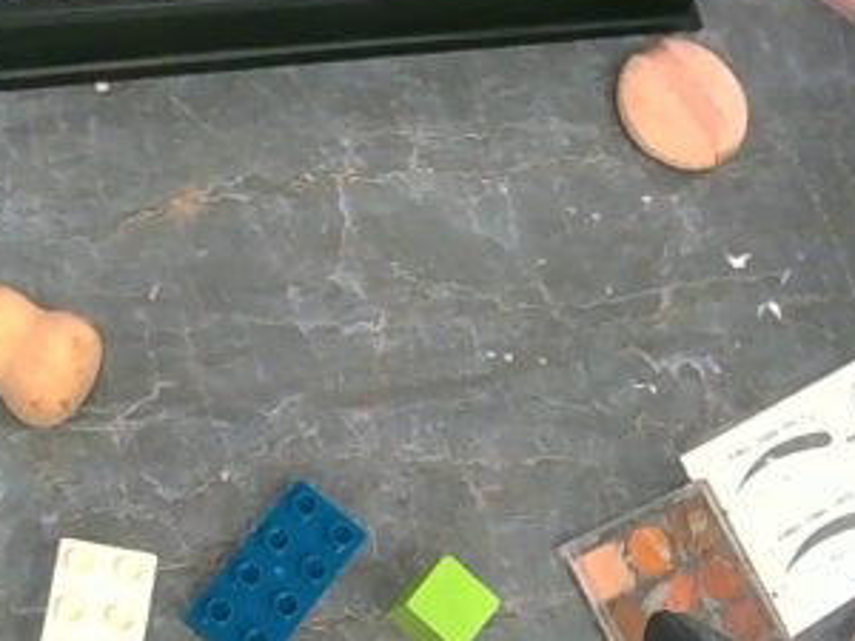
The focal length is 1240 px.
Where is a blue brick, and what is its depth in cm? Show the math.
Location: (272, 582)
Endpoints: (238, 549), (313, 606)
Size in the image = √((313 - 238)² + (606 - 549)²) = 94 px
True size ≈ 3.2 cm
Depth = focal length · true size / size in the image = 1240 · 3.2 / 94 = 42.2 cm
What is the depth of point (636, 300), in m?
0.492
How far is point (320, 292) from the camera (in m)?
0.459
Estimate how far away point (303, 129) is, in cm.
47.7
